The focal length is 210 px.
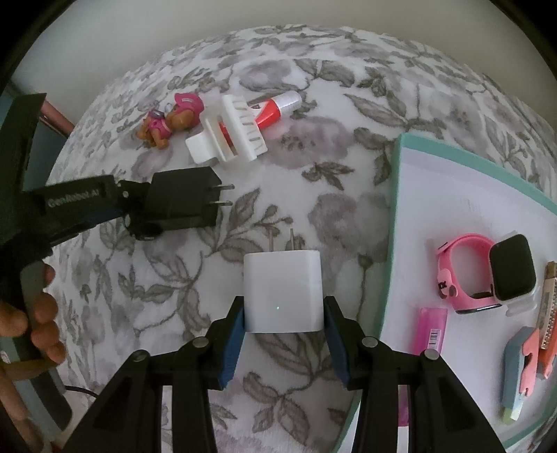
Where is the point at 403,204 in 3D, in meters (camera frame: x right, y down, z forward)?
(0.080, -0.028, 0.124)

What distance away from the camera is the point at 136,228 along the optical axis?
0.14 meters

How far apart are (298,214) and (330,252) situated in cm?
3.3

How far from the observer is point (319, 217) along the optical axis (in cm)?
13.7

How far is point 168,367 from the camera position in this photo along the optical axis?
6.6cm

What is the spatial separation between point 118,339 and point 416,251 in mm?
261

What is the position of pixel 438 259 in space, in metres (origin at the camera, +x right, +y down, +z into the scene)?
(0.099, 0.009, 0.110)

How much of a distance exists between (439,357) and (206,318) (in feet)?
0.46

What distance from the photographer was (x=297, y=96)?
0.15 m

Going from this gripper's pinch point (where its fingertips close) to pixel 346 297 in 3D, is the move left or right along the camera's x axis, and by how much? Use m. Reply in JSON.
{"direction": "right", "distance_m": 0.038}

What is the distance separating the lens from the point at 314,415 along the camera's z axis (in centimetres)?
10.8

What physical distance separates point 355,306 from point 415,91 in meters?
0.20

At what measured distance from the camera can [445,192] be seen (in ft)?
0.39

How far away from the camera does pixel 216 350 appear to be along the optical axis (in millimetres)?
75

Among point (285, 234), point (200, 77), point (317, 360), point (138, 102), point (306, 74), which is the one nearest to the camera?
point (317, 360)

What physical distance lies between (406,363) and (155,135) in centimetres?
26.2

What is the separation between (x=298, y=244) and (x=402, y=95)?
0.17 metres

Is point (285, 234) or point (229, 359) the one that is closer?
point (229, 359)

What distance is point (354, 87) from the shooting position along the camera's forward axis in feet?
0.51

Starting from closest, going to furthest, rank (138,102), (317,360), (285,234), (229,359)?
(229,359)
(317,360)
(285,234)
(138,102)

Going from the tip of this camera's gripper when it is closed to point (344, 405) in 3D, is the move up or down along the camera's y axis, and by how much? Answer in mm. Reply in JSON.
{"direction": "down", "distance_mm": 67}

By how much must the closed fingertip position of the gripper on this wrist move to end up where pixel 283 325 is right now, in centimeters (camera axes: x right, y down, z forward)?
(-0.1, 0.3, -2.7)

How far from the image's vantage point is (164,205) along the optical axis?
132 mm

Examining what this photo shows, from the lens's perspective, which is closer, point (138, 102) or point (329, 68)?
point (329, 68)

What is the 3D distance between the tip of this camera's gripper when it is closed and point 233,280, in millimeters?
38

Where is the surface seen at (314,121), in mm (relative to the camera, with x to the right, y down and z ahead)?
(26, -102, 154)

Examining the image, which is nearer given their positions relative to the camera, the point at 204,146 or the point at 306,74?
the point at 204,146
